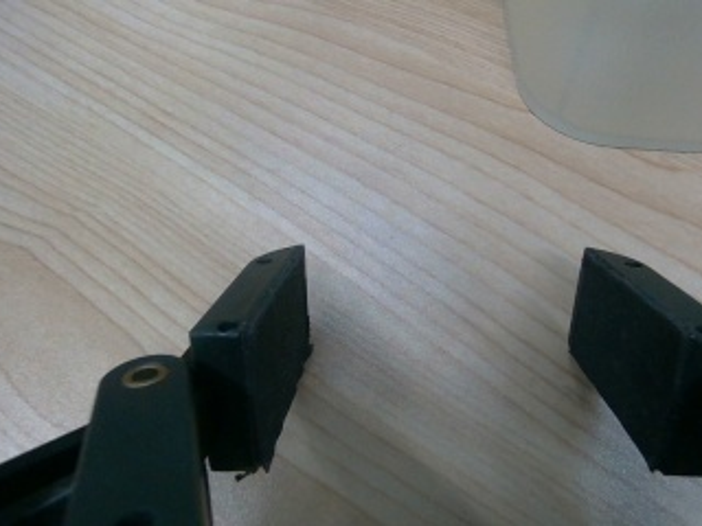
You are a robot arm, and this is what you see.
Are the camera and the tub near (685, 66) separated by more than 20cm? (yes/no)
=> no
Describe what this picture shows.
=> Two black gripper fingers hover over a light wood-grain surface, with part of a pale translucent plastic item at the top right.
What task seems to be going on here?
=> No clear task can be made out, as nothing is being held or handled.
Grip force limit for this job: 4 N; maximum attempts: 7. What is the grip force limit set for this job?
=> 4 N
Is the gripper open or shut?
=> The gripper is open, with a gap between its fingers.
